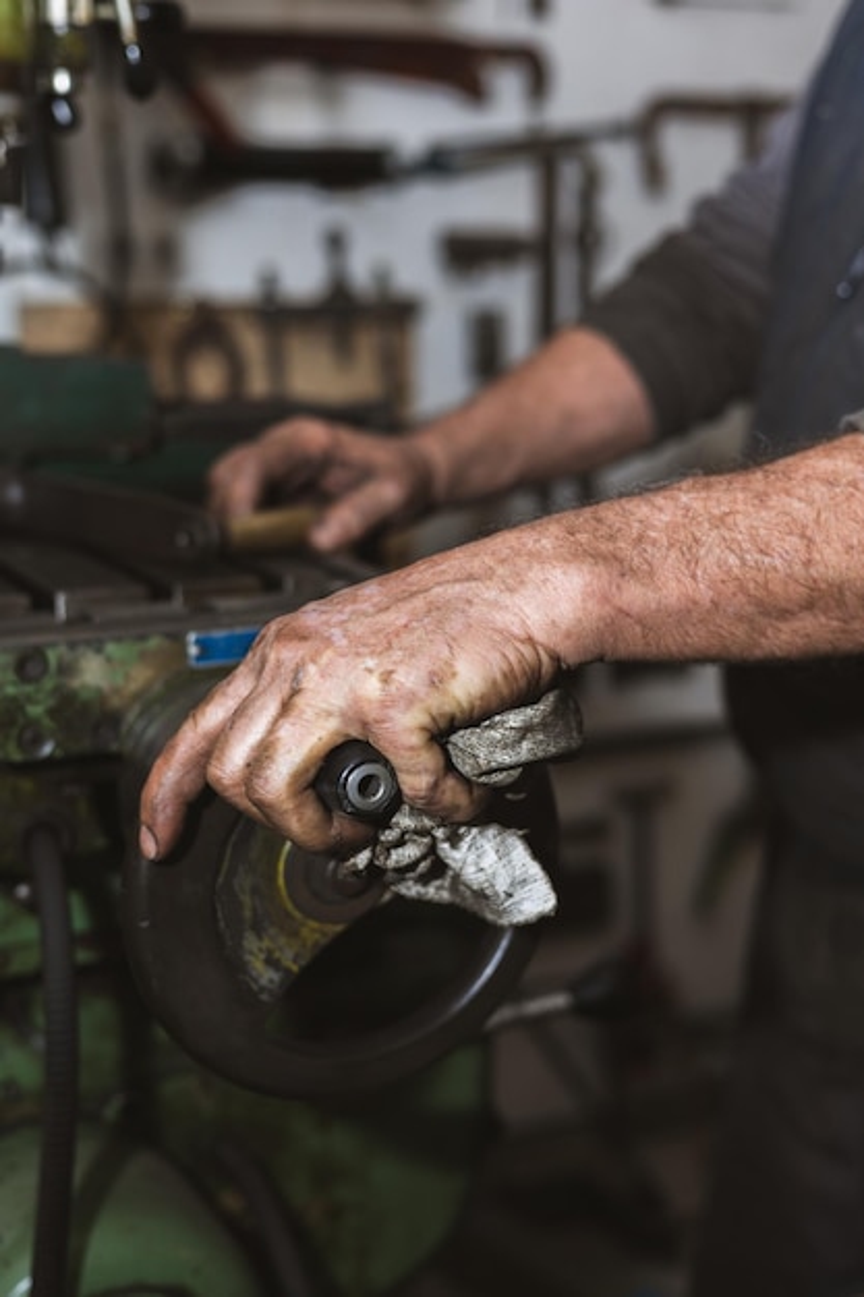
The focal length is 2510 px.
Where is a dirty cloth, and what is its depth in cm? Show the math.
Pixel: (483, 846)
Edge pixels: (436, 900), (560, 688)
Apparent size = sqrt((560 - 436)**2 + (900 - 688)**2) = 246 px
Physical size ~ 9.5 cm
Depth = focal length * physical size / apparent size = 2510 * 9.5 / 246 = 96.9 cm
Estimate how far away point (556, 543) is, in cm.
97.7
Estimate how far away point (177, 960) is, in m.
0.981
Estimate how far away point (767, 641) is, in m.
1.005
